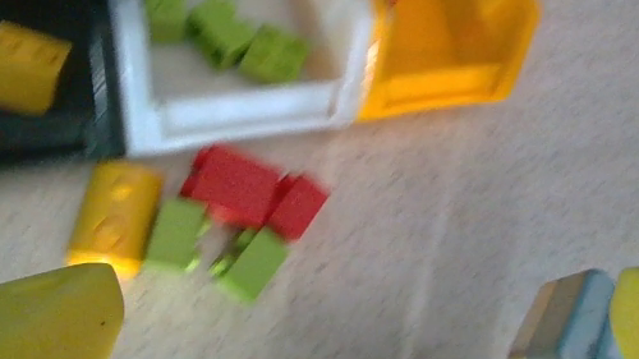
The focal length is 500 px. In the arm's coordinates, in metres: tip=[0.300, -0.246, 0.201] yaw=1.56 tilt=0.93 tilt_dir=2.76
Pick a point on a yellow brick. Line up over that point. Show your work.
Yellow brick: at (113, 212)
Going straight down, the gripper lands at: (204, 298)
Offset right in the image ≈ -0.048 m
Offset up in the image ≈ 0.035 m
Image right, in the arm's axes = (cos(yaw), sin(yaw)) = (cos(1.56), sin(1.56)) = (0.011, 1.000)
Image up, in the arm's axes = (-sin(yaw), cos(yaw)) = (-1.000, 0.011)
Move = offset right · image right + offset up · image up = -0.048 · (0.011, 1.000) + 0.035 · (-1.000, 0.011) = (-0.036, -0.048) m
Goal = tip + move = (0.300, -0.246) + (-0.036, -0.048) = (0.264, -0.294) m
Length of the move = √((-0.036)² + (-0.048)²) = 0.060 m
Lined up before the move (within 0.02 m)? 0.060 ≥ 0.02, so no
